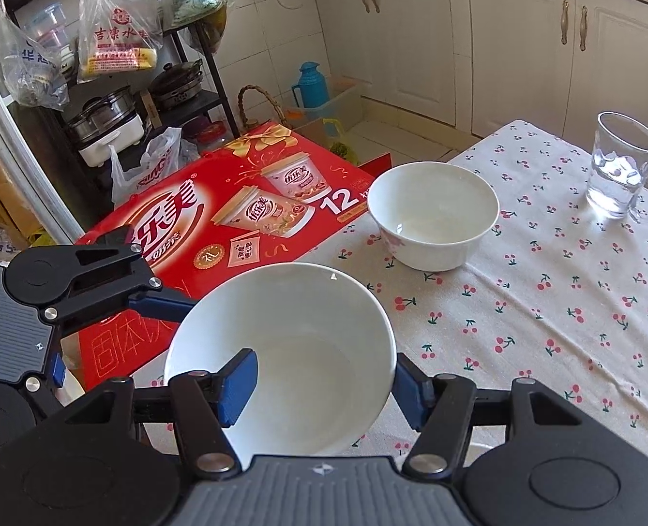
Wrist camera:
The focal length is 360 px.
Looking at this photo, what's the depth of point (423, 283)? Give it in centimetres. It's about 29 cm away.
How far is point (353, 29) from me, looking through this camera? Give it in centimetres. The camera is 140 cm from point (353, 29).
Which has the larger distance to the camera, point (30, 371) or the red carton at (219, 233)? The red carton at (219, 233), I'd say.
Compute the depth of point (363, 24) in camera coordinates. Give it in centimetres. Looks like 133 cm.
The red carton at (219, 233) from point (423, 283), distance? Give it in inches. 10 in
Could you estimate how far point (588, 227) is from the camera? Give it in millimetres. About 301 mm.
